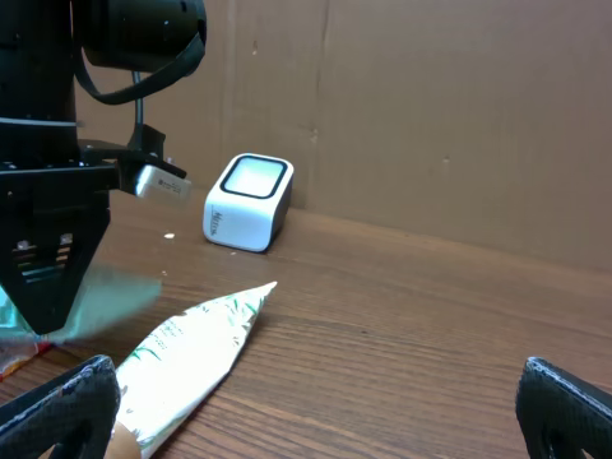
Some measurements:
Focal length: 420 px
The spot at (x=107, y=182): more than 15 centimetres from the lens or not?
Yes
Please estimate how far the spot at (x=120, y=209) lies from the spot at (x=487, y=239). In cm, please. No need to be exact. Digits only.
54
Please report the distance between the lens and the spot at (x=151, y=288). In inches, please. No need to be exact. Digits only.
17
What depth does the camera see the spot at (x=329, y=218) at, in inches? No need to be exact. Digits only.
25
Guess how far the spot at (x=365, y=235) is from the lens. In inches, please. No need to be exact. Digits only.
24
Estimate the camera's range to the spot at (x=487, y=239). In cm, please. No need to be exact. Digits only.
61
